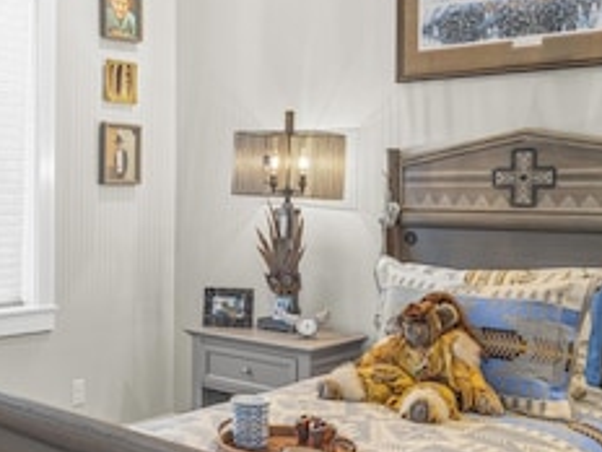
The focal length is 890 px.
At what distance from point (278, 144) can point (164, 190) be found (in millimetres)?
880

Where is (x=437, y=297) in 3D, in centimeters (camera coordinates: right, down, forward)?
(42, 23, 292)

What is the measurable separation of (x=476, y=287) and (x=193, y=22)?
208cm

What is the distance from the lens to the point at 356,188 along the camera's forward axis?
3807mm

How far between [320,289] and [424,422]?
1429 millimetres

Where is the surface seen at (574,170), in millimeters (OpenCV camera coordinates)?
(915, -192, 3239)

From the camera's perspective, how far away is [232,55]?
4.19 m

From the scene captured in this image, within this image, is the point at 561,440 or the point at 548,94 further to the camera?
the point at 548,94

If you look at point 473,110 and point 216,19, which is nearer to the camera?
point 473,110

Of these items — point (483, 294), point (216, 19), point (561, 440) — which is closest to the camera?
point (561, 440)

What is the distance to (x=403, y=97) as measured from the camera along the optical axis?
3674 millimetres

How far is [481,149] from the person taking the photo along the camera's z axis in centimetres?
343

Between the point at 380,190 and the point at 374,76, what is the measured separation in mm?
472

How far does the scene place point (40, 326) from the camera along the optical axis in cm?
373

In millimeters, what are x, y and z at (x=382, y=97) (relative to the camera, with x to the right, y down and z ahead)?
(317, -527, 3733)

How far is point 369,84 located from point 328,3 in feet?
1.37

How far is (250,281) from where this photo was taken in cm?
412

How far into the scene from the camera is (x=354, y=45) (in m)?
3.81

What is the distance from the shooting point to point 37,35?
3.71 metres

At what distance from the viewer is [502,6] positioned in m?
3.41

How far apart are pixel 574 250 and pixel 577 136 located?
39cm

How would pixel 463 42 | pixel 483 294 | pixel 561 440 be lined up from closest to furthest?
pixel 561 440 < pixel 483 294 < pixel 463 42

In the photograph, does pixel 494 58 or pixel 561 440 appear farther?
pixel 494 58
